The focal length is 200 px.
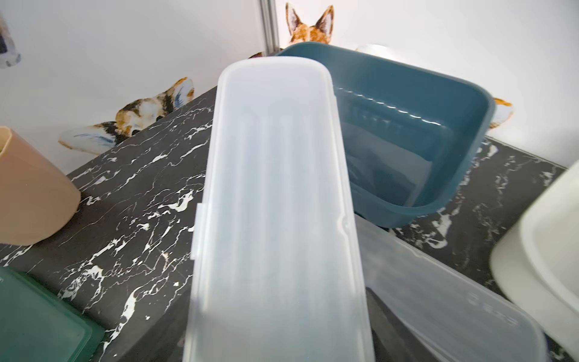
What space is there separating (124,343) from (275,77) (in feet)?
0.99

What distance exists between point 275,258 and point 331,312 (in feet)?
0.09

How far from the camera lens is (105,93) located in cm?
41.2

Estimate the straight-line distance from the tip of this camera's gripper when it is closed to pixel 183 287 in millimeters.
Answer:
210

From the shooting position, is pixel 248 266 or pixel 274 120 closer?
pixel 248 266

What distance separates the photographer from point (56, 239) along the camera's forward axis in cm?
31.2

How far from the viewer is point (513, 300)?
0.20 m

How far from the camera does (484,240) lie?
9.60 inches

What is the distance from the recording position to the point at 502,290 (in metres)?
0.21

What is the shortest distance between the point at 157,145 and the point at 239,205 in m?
0.40

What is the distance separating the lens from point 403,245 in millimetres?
236

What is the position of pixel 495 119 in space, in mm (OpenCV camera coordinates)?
(354, -98, 334)

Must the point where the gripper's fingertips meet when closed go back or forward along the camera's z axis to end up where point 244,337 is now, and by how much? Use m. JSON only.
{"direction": "back", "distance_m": 0.024}

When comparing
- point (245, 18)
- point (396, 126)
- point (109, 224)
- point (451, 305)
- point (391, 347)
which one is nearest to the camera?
point (391, 347)

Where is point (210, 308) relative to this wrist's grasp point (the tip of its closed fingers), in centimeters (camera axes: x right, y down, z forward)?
(-2.7, -0.7, -2.0)

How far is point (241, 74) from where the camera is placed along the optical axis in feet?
0.40

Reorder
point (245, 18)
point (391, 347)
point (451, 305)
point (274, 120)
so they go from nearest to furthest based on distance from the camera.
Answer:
point (391, 347)
point (274, 120)
point (451, 305)
point (245, 18)

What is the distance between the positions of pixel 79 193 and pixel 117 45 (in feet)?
0.88

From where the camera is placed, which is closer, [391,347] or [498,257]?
[391,347]

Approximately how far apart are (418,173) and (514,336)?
0.18 metres

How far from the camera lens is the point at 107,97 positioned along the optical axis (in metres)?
0.42

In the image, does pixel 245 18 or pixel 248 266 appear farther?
pixel 245 18

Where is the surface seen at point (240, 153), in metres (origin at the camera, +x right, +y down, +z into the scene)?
(-0.021, -0.014, 0.103)

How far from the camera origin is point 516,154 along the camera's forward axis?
11.96 inches

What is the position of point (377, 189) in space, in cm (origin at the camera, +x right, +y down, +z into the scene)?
(13.8, 0.9, 29.0)

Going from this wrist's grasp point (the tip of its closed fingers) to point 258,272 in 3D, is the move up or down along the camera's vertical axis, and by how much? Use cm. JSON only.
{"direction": "up", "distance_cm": 1.8}

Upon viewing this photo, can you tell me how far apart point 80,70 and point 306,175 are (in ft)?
1.67
